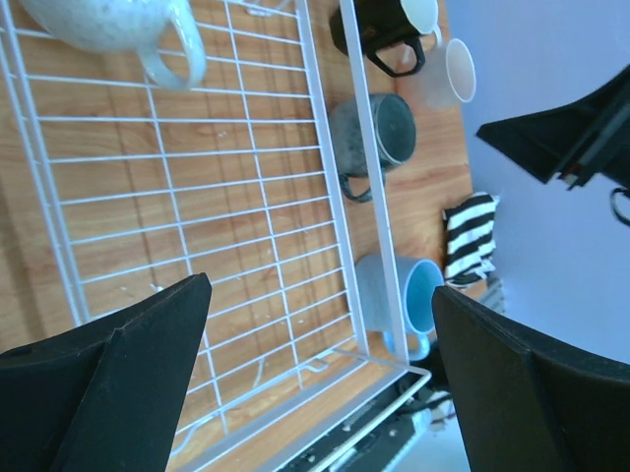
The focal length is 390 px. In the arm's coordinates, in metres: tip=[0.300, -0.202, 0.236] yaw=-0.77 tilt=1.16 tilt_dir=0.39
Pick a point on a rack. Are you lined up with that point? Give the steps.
Rack: pixel (164, 186)
Where the gripper would land if it went straight down: (135, 283)
Offset right in the picture ≈ 0.018 m
Offset up in the picture ≈ 0.084 m
Picture right, in the arm's axes = (cos(yaw), sin(yaw)) = (cos(-0.77), sin(-0.77)) = (0.718, -0.696)
Picture up, in the arm's axes = (-sin(yaw), cos(yaw)) = (0.696, 0.718)
Move = offset right * picture right + offset up * picture up = 0.018 * (0.718, -0.696) + 0.084 * (0.696, 0.718) = (0.071, 0.048) m
Target = tip + move = (0.300, -0.202) + (0.071, 0.048) = (0.371, -0.154) m
Distance to move = sqrt(0.071^2 + 0.048^2) = 0.086 m
Lined up (within 0.02 m)? 0.086 >= 0.02, so no
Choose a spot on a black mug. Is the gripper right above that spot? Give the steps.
Black mug: pixel (390, 24)
Where the gripper would land if it went straight down: (135, 283)
Offset right in the picture ≈ 0.214 m
Offset up in the picture ≈ 0.289 m
Picture right, in the arm's axes = (cos(yaw), sin(yaw)) = (cos(-0.77), sin(-0.77)) = (0.718, -0.696)
Picture up, in the arm's axes = (-sin(yaw), cos(yaw)) = (0.696, 0.718)
Move = offset right * picture right + offset up * picture up = 0.214 * (0.718, -0.696) + 0.289 * (0.696, 0.718) = (0.355, 0.059) m
Target = tip + move = (0.300, -0.202) + (0.355, 0.059) = (0.655, -0.143) m
Distance to move = sqrt(0.355^2 + 0.059^2) = 0.360 m
Lined up (within 0.02 m)? 0.360 >= 0.02, so no
